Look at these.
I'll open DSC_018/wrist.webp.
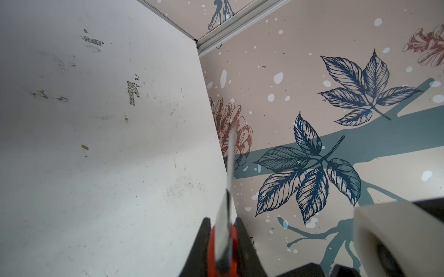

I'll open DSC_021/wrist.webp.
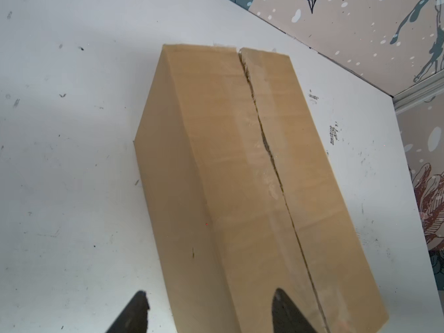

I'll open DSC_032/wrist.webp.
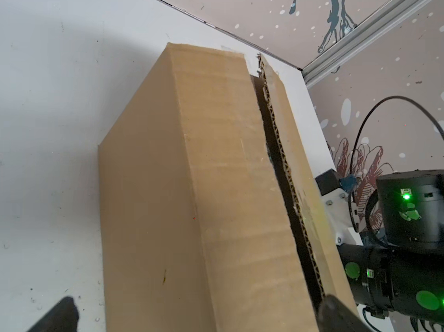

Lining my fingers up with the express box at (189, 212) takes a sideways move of 0.3 cm to the left.
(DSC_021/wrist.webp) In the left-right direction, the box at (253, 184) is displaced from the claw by 3.4 cm to the right.
